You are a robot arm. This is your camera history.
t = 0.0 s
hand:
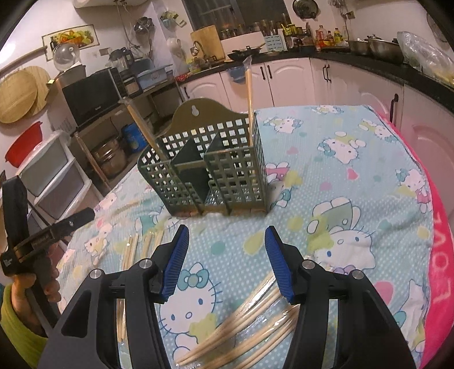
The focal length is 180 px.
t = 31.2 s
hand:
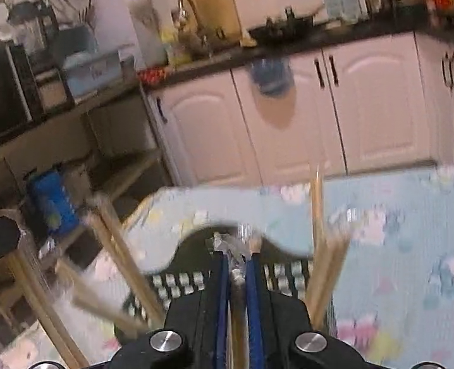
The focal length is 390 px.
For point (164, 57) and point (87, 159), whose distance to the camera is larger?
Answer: Point (164, 57)
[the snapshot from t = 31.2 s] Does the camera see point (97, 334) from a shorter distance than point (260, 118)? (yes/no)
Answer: Yes
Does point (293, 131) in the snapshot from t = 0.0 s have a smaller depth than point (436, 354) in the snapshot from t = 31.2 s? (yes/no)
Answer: No
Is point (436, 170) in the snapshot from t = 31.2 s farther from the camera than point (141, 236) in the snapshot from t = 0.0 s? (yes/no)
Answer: Yes
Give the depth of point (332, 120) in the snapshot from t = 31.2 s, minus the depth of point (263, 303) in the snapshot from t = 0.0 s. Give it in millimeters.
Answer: 1508 millimetres
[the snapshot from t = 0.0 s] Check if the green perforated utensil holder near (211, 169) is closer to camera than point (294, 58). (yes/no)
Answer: Yes
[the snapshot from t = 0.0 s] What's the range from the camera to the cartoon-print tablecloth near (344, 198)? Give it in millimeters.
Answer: 210 millimetres
